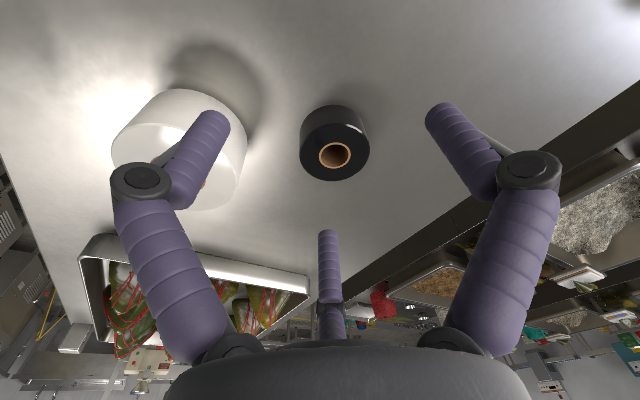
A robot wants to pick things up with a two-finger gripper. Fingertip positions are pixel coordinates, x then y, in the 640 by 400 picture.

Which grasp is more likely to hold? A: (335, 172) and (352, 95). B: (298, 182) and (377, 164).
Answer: A

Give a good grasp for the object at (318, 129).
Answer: [[286, 146], [378, 130]]

